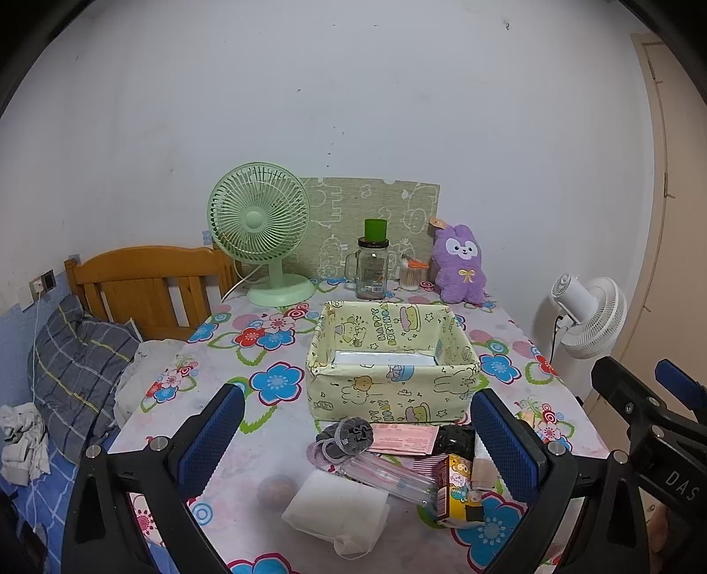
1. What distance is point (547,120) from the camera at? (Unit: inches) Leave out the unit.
21.1
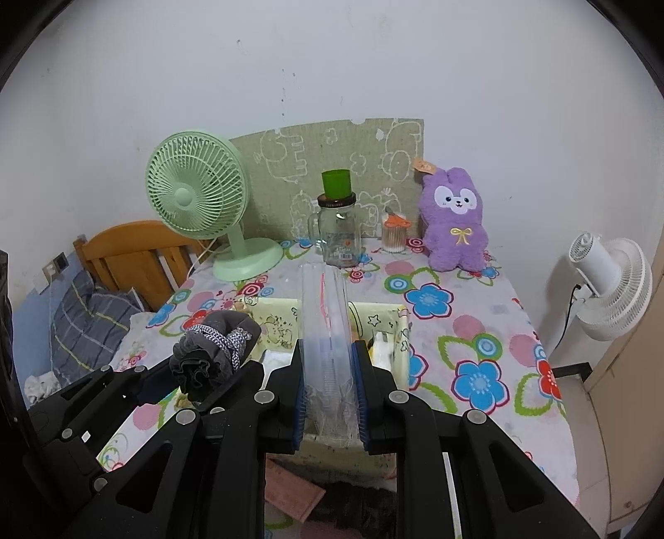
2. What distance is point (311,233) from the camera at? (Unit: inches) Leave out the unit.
25.1
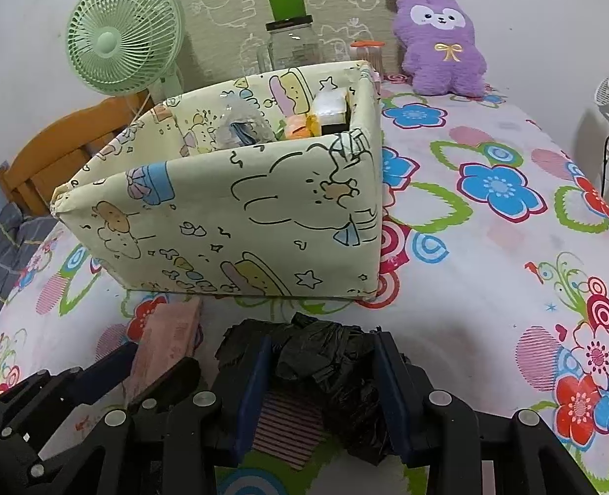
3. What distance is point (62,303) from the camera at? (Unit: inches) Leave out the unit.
9.0
